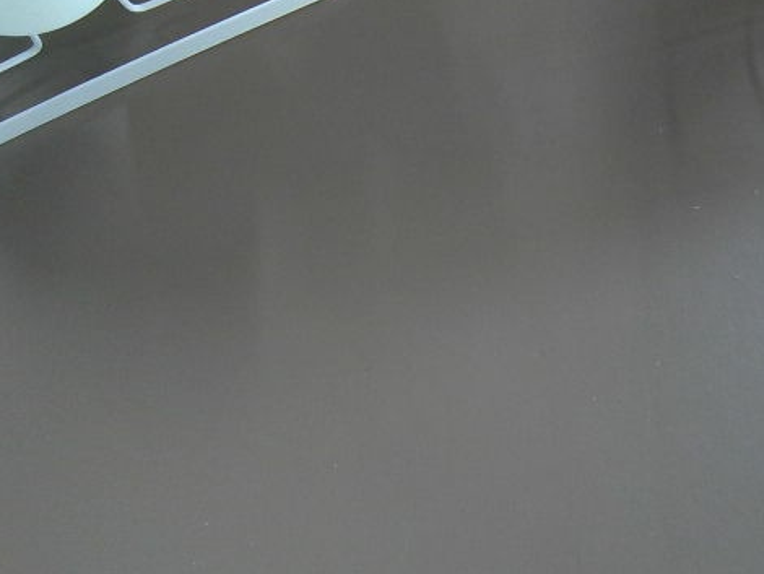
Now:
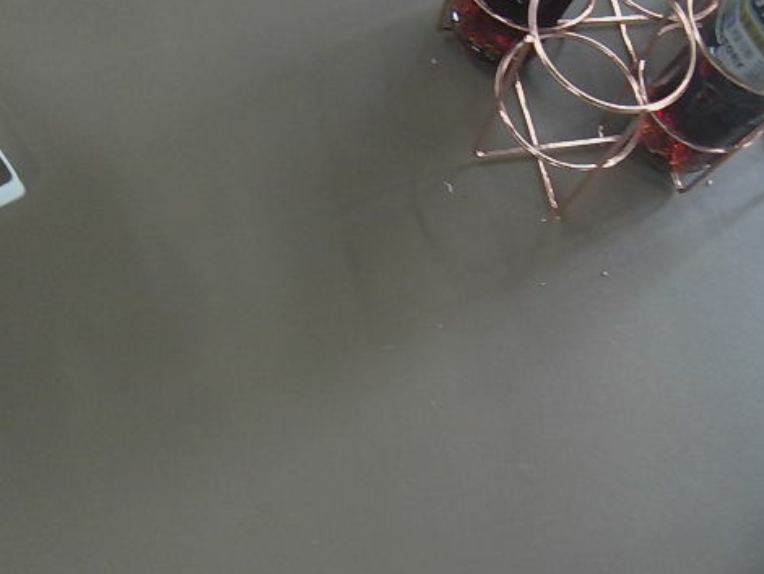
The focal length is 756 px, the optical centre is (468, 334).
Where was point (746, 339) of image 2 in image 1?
out of view
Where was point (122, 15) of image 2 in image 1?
out of view
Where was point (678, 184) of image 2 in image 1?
out of view
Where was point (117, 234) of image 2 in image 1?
[432, 43]
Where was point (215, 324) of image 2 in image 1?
[517, 153]
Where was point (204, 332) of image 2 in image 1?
[505, 160]
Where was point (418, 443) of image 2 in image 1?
[710, 316]
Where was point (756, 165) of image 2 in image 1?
out of view
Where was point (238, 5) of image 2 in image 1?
out of view
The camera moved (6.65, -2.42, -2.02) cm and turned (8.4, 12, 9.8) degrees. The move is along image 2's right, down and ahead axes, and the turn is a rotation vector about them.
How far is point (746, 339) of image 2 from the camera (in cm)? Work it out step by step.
Match in image 1: out of view, so can't triangulate
Depth by eye: about 46.7 cm
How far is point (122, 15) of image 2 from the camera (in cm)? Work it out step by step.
Match in image 1: out of view, so can't triangulate
Depth by eye: about 42.5 cm
